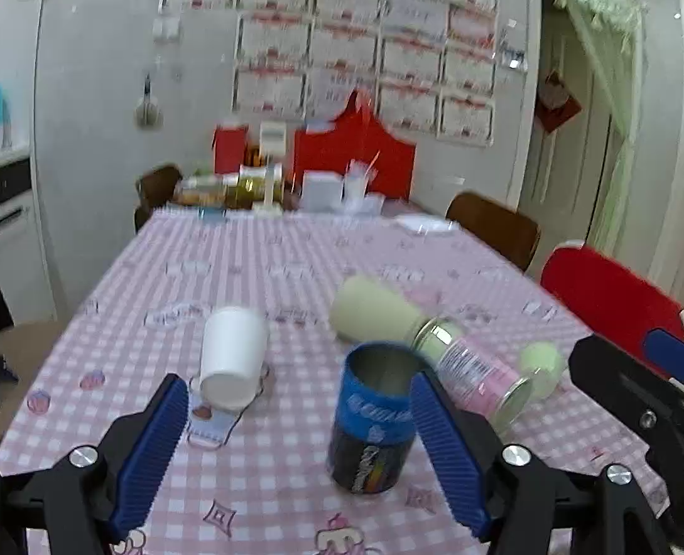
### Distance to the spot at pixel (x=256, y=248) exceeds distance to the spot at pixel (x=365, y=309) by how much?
28.9 centimetres

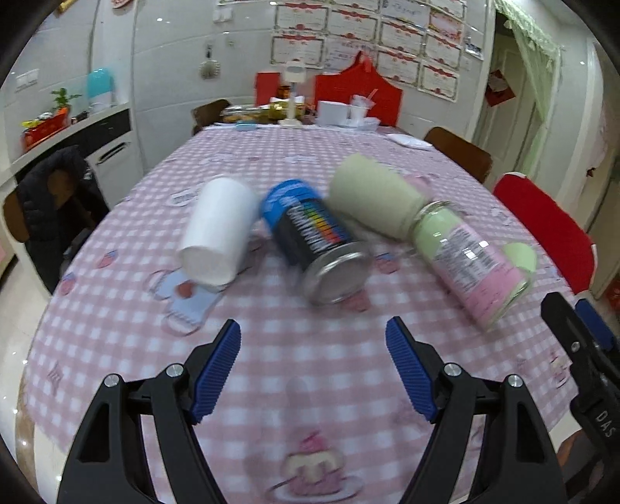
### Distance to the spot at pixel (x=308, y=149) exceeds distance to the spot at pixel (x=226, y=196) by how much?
31.0 centimetres

